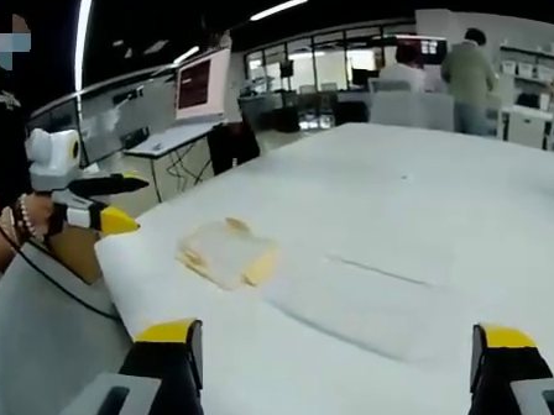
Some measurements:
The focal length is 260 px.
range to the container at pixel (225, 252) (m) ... 0.41
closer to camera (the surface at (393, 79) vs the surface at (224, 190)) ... surface at (224, 190)
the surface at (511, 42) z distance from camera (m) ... 2.72
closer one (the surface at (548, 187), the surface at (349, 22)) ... surface at (548, 187)
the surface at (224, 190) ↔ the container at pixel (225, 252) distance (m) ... 0.28
